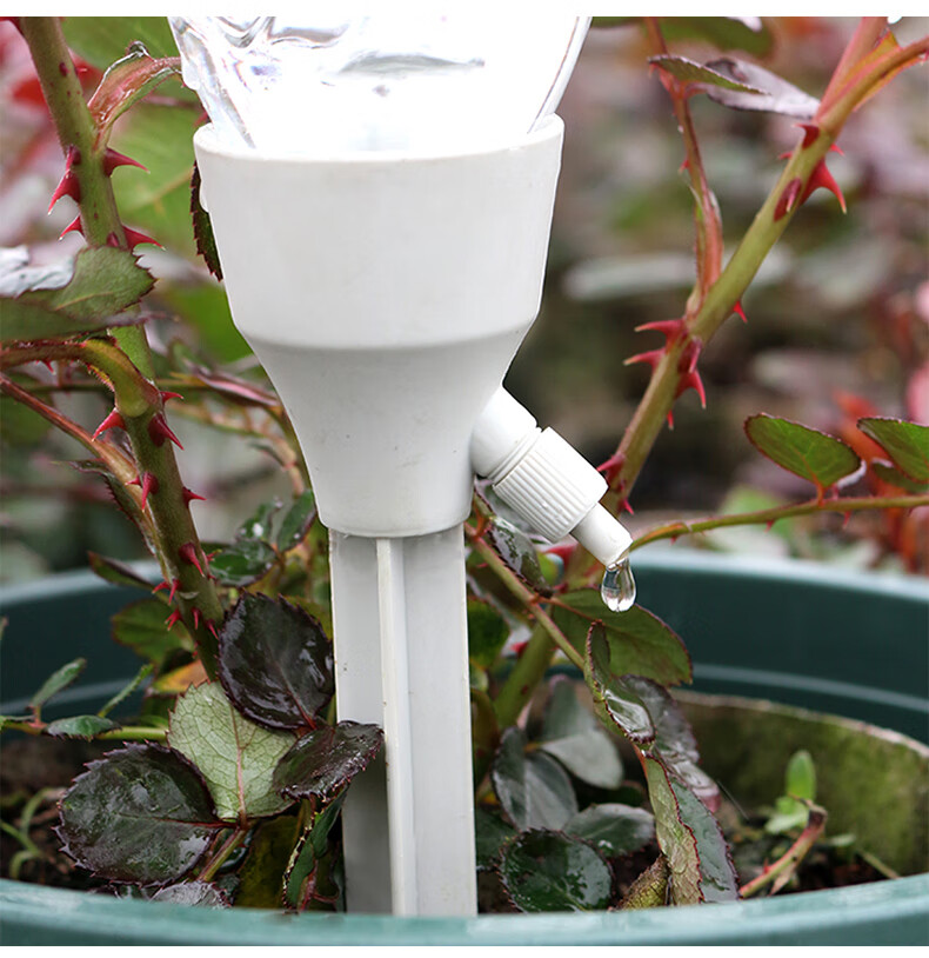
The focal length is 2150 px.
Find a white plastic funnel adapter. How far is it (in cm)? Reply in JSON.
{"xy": [385, 307], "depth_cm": 20.9}
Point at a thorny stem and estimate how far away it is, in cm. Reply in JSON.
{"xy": [86, 154], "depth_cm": 22.7}
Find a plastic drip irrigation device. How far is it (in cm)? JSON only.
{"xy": [398, 358], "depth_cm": 21.2}
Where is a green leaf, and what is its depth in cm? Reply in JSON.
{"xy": [138, 816], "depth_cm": 23.3}
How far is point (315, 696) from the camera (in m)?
0.24
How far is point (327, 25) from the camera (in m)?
0.22
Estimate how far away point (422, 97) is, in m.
0.22
